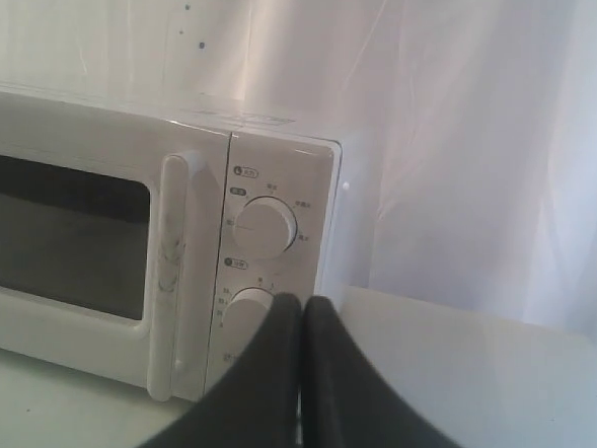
hey which is further back, the surface at x=361, y=254 or the surface at x=490, y=395

The surface at x=361, y=254

At which pixel can you see the door handle, and how far away, in cm?

x=172, y=273, 37.9 centimeters

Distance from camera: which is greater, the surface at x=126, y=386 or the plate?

I can't spot any plate.

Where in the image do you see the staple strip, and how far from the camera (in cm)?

I don't see any staple strip in this image.

Quick one: the surface at x=52, y=400 nearer the lens than the surface at x=480, y=357? (yes/no)

Yes

